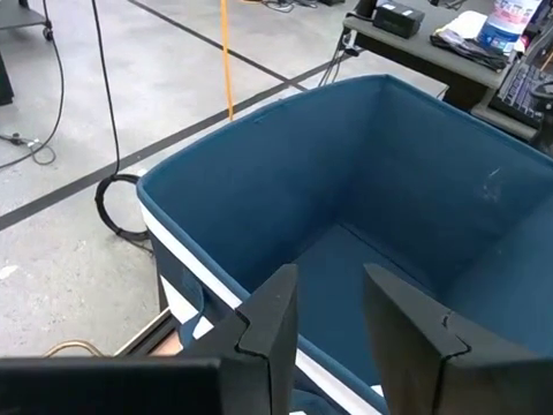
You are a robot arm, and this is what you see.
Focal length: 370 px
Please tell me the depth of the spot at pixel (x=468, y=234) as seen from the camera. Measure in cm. 50.0 centimeters
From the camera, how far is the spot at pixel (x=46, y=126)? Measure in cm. 222.4 centimeters
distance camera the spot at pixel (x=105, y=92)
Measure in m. 2.574 meters
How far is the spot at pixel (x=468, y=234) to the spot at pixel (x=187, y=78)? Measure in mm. 2746 millimeters
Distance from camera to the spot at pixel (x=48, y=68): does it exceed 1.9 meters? yes
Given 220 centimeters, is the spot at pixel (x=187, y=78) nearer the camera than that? no
